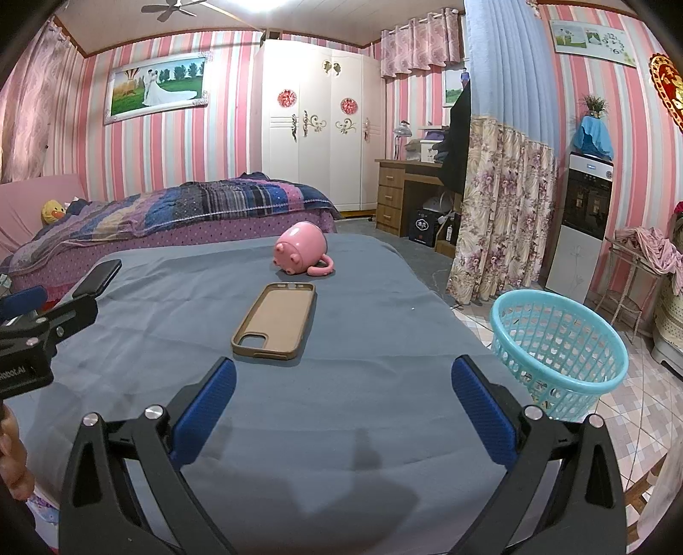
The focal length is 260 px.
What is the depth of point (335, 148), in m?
2.74
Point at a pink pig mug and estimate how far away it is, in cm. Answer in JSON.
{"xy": [300, 249], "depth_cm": 41.5}
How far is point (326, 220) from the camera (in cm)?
143.5
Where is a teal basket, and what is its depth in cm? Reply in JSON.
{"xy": [559, 345], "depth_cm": 36.0}
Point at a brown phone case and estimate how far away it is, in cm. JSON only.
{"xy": [277, 318], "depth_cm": 31.5}
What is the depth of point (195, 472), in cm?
13.1
